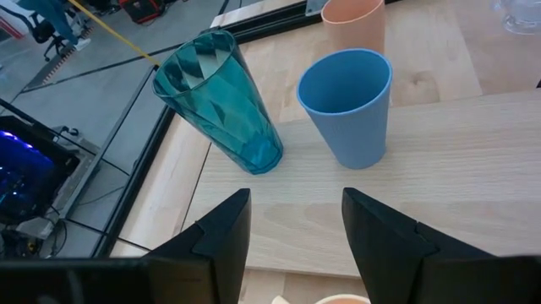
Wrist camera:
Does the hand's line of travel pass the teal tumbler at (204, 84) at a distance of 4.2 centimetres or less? No
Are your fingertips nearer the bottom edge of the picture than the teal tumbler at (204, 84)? Yes
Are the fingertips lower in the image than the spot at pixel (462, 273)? No
